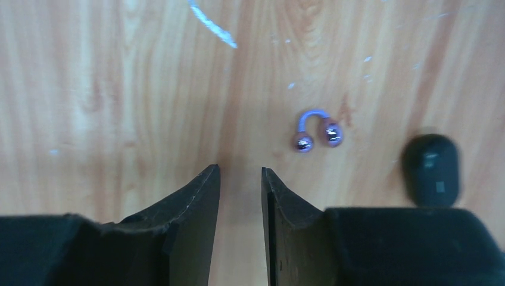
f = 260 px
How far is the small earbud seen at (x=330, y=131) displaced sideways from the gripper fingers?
5.9 cm to the right or so.
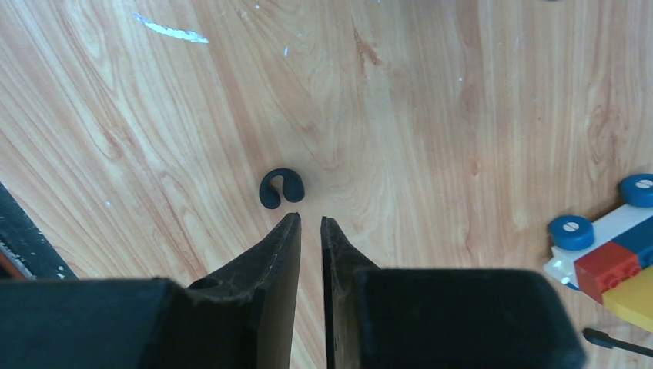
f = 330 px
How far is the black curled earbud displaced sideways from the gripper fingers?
1.1 cm to the left or so.
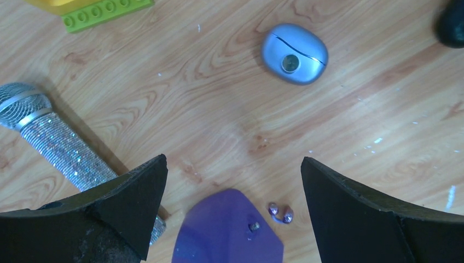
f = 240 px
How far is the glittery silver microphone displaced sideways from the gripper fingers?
21.3 cm to the left or so.
